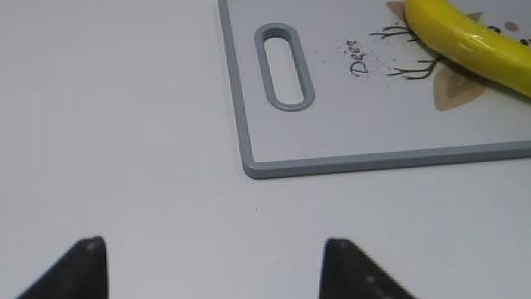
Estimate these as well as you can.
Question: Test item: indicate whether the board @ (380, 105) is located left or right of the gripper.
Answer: Right.

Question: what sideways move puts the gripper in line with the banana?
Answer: 23 cm right.

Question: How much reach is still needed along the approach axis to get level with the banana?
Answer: Roughly 33 cm.

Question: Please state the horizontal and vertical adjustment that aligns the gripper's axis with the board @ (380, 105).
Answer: 14 cm right, 7 cm down.

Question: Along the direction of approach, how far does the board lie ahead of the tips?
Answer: Roughly 33 cm.

